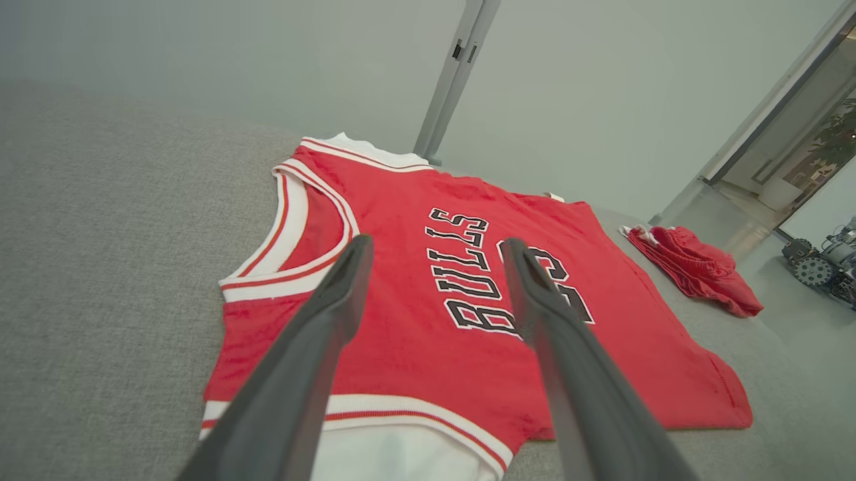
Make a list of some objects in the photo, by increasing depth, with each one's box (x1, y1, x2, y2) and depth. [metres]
- red basketball jersey: [203, 134, 752, 479]; 0.210 m
- folded red cloth: [621, 226, 763, 317]; 0.415 m

